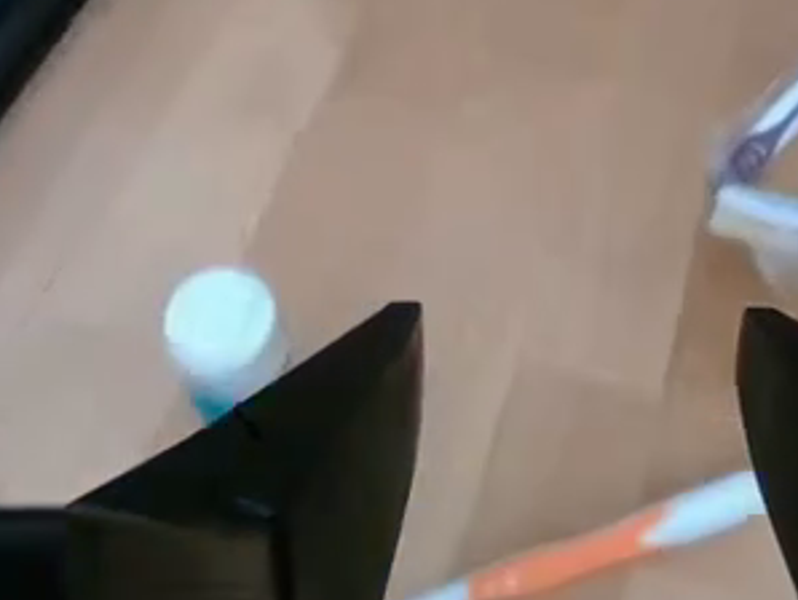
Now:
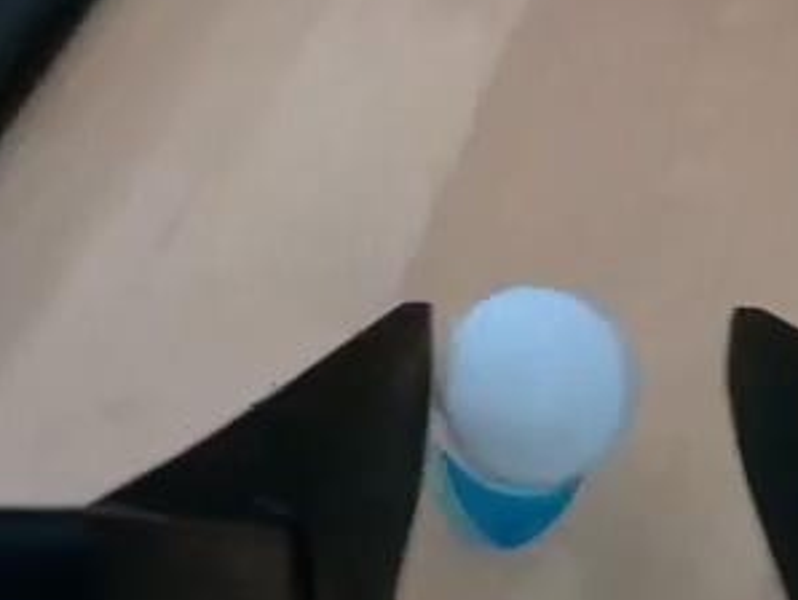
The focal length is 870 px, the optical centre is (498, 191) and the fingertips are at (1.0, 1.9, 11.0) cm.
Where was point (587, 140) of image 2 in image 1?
[355, 209]
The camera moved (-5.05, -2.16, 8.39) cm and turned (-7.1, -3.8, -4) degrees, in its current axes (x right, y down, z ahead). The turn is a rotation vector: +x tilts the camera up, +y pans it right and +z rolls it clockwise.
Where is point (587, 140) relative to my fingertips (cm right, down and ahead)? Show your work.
Same point in image 1: (355, 209)
Lens distortion: small
With the camera's turn undone = (355, 209) rotated by (7.1, 3.8, 4) degrees = (416, 93)
Shift in x = 416 - 587 = -171 px
Pixels from centre = 416 - 498 = -82 px
Depth = (focal length * move right - pixels from centre * move ahead) / shift = (870 * (-5.05) - (-82) * 8.39) / (-171) = (-4393.5 - (-687.98)) / (-171) = -3705.52 / (-171) = 21.7 cm
Right of the camera = (x - centre x) * depth / focal length = (587 - 498) * 21.7 / 870 = 2.2 cm
Down from the camera = (y - centre y) * depth / focal length = (140 - 191) * 21.7 / 870 = -1.3 cm
Offset = (right, down, depth) - fingertips = (2.2, -1.3, 21.7) - (1.0, 1.9, 11.0) = (1.2, -3.2, 10.7) cm
Would the fingertips close on that exact spot? no
